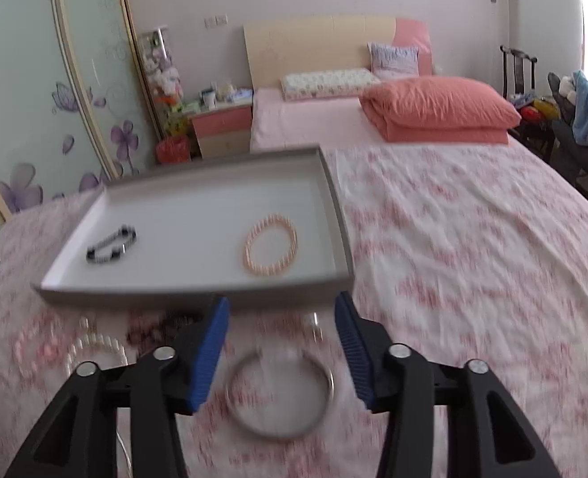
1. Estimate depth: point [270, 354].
approx. 17.7 cm
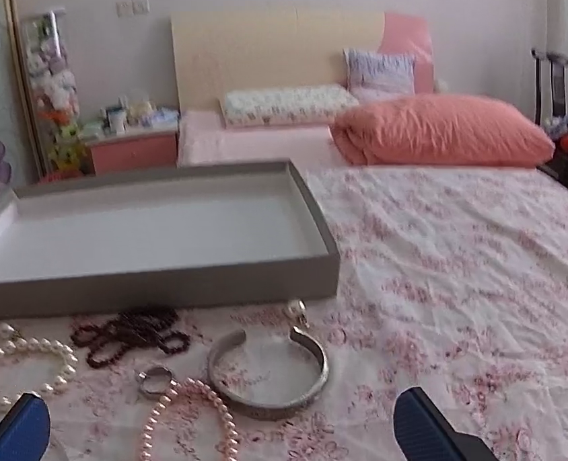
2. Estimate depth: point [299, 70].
approx. 220.5 cm
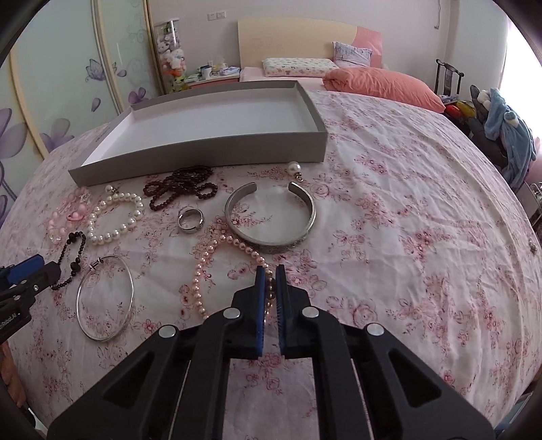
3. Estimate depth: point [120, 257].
approx. 13.8 cm
